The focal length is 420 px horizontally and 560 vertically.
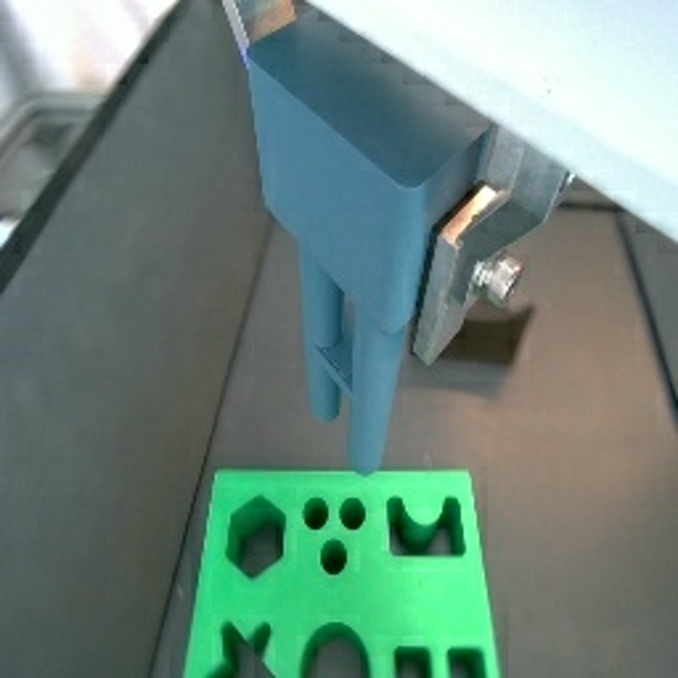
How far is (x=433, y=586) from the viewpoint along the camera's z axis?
324mm

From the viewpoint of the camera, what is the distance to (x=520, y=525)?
1.285 feet

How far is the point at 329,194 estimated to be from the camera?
119 millimetres

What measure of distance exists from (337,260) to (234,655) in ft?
1.017

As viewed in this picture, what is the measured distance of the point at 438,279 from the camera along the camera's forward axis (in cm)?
11.7

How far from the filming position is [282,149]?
0.128m

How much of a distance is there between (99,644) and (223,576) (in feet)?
0.339

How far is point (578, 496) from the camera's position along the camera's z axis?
0.402 metres

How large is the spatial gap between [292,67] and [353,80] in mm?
18

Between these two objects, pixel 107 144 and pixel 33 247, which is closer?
pixel 33 247

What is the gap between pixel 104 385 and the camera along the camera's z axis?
0.375 m

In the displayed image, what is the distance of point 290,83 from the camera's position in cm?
11.4

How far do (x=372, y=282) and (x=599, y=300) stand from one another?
0.510 metres

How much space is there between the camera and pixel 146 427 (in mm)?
395

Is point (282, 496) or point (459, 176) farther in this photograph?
point (282, 496)

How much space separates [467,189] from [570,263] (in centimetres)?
52.0

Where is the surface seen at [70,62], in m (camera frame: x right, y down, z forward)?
(-0.548, -0.441, 0.863)

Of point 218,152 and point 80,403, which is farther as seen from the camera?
point 218,152

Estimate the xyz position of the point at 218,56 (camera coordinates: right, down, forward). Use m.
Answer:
(-0.165, -0.314, 0.604)

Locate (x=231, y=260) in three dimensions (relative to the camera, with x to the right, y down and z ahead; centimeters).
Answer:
(-12.6, -7.7, 52.9)

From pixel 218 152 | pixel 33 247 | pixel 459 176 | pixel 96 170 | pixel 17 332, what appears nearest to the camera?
pixel 459 176

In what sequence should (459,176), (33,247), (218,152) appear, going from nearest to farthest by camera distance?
1. (459,176)
2. (33,247)
3. (218,152)

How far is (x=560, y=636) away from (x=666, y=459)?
0.615 feet
